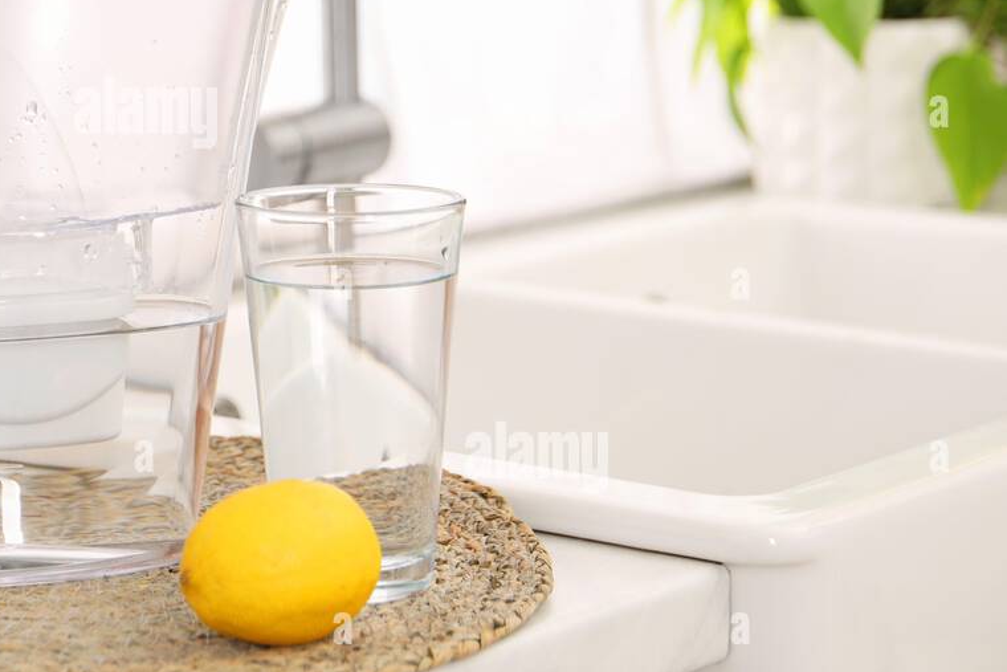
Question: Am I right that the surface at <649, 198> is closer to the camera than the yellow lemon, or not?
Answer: No.

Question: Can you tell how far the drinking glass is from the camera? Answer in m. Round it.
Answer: 1.2 m.

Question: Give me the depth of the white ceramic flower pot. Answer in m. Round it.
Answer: 2.1 m.

